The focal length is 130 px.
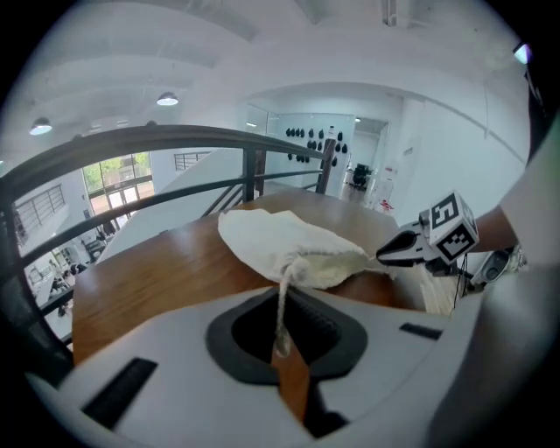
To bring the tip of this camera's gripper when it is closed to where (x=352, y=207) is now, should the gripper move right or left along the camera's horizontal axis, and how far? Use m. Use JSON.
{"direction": "right", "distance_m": 0.349}

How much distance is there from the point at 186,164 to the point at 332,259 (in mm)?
6760

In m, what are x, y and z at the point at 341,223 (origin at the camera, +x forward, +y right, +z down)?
(0.433, 0.213, 0.006)

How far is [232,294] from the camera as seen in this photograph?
178mm

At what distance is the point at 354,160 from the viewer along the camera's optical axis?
16.738 ft

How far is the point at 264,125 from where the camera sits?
12.025 ft

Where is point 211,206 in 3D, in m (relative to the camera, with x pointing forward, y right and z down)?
(2.038, -1.150, -0.249)

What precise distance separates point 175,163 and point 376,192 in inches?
327.80

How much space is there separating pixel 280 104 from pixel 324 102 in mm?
1429

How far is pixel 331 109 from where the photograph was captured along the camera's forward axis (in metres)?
2.82

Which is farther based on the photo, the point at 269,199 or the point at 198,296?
the point at 269,199

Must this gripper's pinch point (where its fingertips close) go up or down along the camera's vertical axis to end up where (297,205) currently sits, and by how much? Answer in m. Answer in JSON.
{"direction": "up", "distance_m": 0.124}

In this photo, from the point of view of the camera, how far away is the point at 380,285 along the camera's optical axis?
0.21 metres

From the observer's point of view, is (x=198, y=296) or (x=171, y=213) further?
(x=171, y=213)

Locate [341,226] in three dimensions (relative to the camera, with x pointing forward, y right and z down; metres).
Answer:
(0.415, 0.204, 0.015)

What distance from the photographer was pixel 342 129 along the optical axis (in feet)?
9.63

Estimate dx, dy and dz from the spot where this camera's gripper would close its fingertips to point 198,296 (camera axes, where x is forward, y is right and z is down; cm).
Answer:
(5.5, -13.2, 5.9)

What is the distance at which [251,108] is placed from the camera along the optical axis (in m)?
3.10

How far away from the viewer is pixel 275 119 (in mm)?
3797

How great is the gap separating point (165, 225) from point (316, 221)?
6.906 feet

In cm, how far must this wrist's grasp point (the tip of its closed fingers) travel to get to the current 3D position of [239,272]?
13.8

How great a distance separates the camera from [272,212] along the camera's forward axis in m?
0.46

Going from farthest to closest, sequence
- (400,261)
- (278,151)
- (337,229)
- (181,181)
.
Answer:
(181,181) > (278,151) > (337,229) > (400,261)

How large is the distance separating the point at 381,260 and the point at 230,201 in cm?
244.8

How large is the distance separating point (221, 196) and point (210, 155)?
0.71 m

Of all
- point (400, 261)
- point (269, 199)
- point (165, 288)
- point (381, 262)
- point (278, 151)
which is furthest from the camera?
point (278, 151)
